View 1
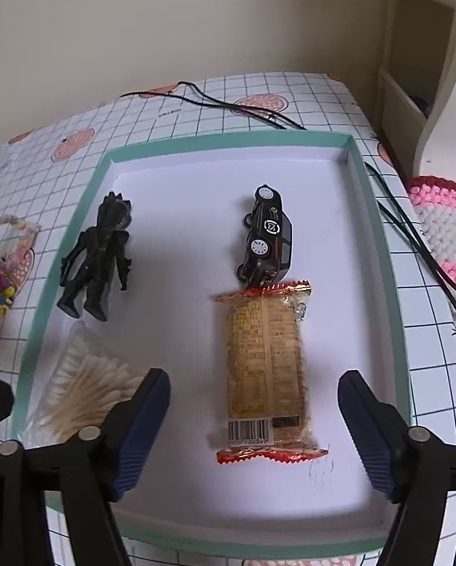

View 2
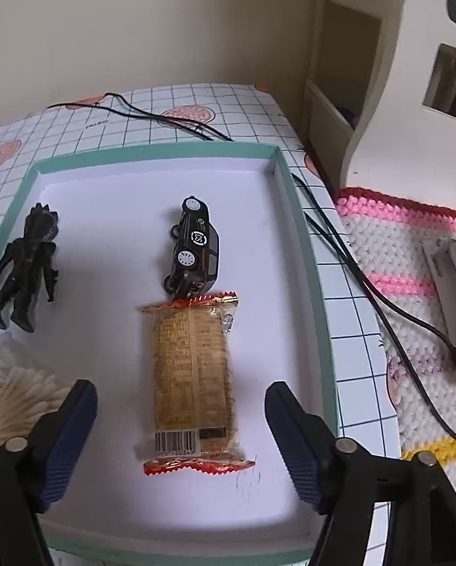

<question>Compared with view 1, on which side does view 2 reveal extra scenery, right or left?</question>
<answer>right</answer>
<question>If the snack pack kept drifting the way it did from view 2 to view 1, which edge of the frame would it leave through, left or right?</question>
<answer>right</answer>
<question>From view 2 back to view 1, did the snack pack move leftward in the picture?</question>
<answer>no</answer>
